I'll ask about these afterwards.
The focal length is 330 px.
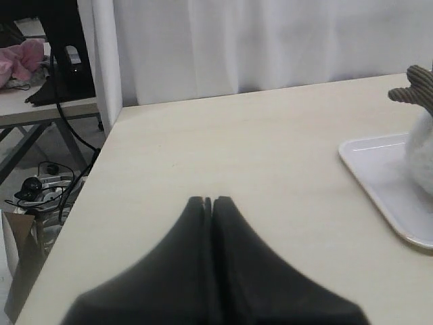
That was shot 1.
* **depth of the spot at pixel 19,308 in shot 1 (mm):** 336
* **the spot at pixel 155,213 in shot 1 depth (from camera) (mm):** 424
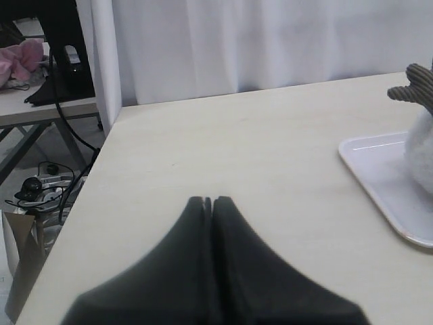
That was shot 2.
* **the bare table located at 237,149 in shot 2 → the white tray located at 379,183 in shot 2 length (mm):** 203
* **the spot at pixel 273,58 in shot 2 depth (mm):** 662
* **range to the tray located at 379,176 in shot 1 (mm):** 425
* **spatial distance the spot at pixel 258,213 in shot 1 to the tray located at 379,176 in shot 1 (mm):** 163
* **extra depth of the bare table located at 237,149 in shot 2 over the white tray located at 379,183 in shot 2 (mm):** 109
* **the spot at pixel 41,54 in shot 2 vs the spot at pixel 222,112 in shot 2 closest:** spot at pixel 222,112 in shot 2
